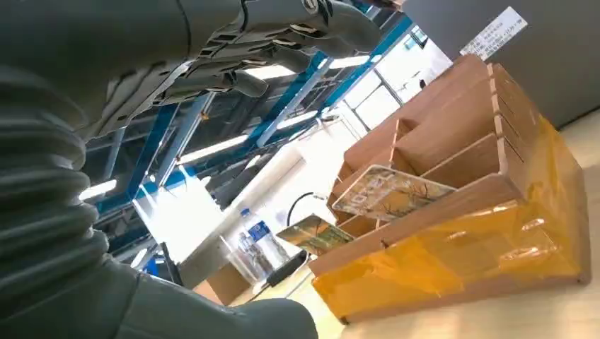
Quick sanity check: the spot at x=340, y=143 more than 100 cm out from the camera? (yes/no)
No
